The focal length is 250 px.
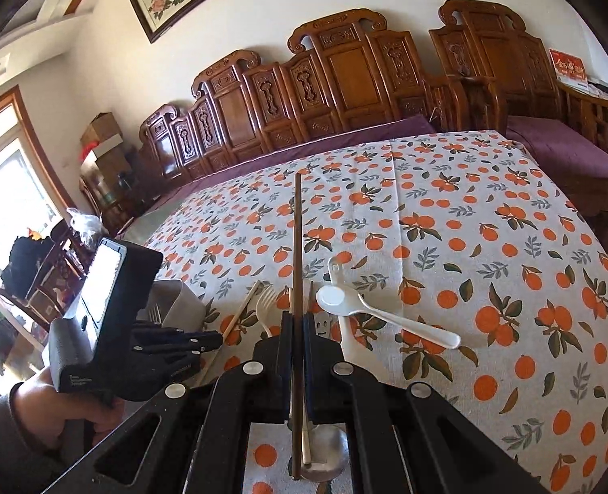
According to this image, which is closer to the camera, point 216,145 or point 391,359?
point 391,359

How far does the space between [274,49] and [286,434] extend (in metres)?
1.540

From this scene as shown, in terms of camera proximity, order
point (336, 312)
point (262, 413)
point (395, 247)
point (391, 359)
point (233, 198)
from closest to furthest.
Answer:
point (262, 413), point (391, 359), point (336, 312), point (395, 247), point (233, 198)

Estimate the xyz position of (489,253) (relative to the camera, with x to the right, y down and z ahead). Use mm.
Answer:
(204, 4, 218)

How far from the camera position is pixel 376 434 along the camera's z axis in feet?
0.155

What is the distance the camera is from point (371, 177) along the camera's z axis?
0.433 metres

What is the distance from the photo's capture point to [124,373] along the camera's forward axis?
113 mm

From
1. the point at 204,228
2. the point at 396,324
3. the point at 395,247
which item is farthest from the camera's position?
the point at 204,228

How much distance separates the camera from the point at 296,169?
1.983 ft

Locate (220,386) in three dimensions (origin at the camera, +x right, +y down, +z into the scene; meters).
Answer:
(-0.026, 0.043, 0.064)

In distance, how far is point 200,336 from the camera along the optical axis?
0.226 meters

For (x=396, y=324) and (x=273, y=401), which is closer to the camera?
(x=273, y=401)

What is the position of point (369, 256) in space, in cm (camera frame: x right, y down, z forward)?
(7.7, 1.1, 28.5)

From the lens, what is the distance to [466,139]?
1.447 ft

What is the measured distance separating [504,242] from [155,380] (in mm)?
354

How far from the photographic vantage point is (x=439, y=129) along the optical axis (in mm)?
801

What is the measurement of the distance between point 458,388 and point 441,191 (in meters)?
0.284

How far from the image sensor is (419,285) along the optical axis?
22.9cm

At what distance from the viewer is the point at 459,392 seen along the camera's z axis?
137 millimetres

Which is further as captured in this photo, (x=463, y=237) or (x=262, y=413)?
(x=463, y=237)

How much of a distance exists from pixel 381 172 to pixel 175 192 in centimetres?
155.8

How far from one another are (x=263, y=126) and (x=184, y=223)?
906 mm

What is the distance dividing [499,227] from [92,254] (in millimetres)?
2118
